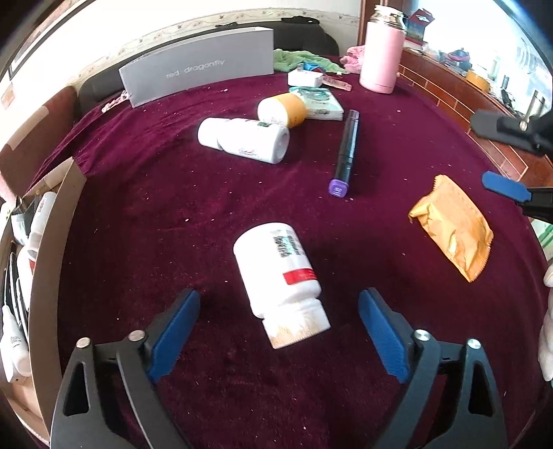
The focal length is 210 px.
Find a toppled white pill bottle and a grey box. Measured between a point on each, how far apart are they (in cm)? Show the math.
Toppled white pill bottle: at (280, 280), depth: about 8.8 cm
Grey box: at (197, 74), depth: about 27.9 cm
Difference across the image: about 33.6 cm
Depth difference = 27.9 - 8.8 = 19.1 cm
Distance = sqrt(difference across the image^2 + depth difference^2) = sqrt(33.6^2 + 19.1^2) = 38.6 cm
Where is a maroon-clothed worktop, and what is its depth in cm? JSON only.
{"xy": [138, 214], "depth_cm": 14.8}
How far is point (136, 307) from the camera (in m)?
0.108
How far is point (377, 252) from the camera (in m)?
0.127
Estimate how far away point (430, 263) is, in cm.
12.1
